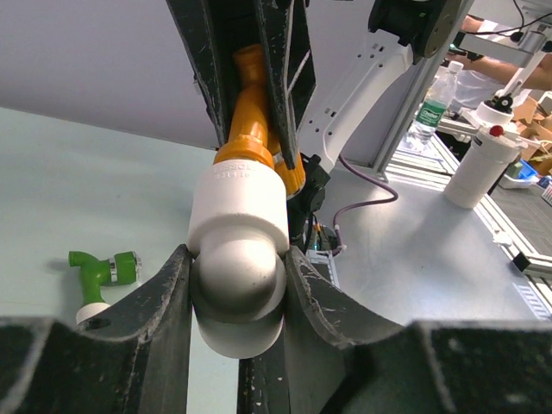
Putting the green tap at [114, 271] and the white elbow fitting at [238, 223] in a lunchbox without changing their sideways order in the image, on which side does the white elbow fitting at [238, 223] end up: left or right?
1) left
2) right
Answer: 2) right
Of the green tap at [114, 271] and the white elbow fitting at [238, 223], is the white elbow fitting at [238, 223] the one that isn't nearer the camera?
1) no
2) yes
Answer: 1) no
Which way, right or left in the camera's view, would the green tap at [114, 271] move if kicked on the side turned away from the white elbow fitting at [238, 223]?
1) right
2) left
Answer: 1) right
If both were the same real size, which would look smaller in the photo: the white elbow fitting at [238, 223] or the green tap at [114, 271]?
1) the white elbow fitting
2) the green tap
Answer: 2) the green tap
